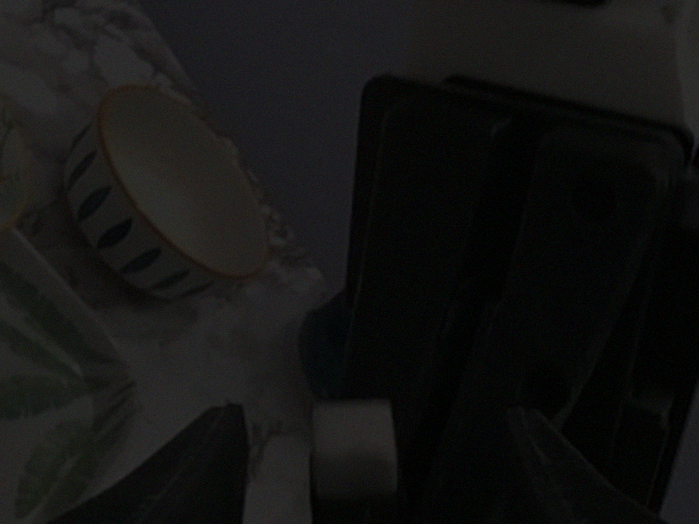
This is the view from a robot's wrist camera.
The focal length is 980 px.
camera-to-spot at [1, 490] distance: 36 cm
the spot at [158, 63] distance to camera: 65 cm
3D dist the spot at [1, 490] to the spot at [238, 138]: 40 cm
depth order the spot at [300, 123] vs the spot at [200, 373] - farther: The spot at [300, 123]
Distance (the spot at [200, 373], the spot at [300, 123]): 26 cm
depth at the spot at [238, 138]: 72 cm
